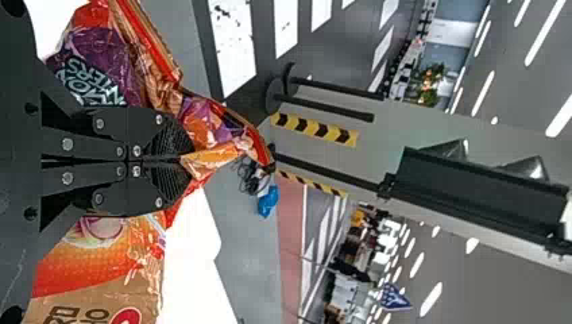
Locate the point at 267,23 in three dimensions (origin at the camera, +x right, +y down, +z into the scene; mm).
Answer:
(-137, -1023, 2175)

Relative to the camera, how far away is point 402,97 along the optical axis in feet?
31.425

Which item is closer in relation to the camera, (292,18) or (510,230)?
(510,230)

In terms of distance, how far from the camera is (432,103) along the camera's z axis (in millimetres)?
9886

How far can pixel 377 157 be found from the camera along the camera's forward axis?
93.90 inches

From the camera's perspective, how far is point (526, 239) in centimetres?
132.1

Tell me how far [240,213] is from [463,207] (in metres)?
1.814

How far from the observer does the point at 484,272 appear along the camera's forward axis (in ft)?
15.573

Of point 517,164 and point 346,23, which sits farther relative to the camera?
point 346,23

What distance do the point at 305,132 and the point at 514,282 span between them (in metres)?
3.790

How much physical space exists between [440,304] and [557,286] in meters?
3.231

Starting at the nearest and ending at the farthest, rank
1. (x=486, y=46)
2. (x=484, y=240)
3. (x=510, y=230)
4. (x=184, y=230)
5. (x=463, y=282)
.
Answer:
1. (x=184, y=230)
2. (x=510, y=230)
3. (x=484, y=240)
4. (x=463, y=282)
5. (x=486, y=46)

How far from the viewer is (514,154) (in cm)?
222.6

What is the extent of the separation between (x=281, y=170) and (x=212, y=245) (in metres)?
2.146

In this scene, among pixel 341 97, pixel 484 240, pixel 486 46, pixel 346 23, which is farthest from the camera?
pixel 486 46

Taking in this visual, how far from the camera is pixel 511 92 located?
17.266 ft

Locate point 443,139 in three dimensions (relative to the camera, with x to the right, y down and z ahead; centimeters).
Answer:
(128.6, -17.2, 238.5)

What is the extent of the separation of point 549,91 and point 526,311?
2.835 m

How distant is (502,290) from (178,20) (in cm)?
522.9

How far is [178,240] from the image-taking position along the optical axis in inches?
27.51

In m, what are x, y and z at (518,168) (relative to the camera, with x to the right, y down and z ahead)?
(1.171, 0.037, 1.458)

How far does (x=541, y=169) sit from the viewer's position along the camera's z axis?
1.440m
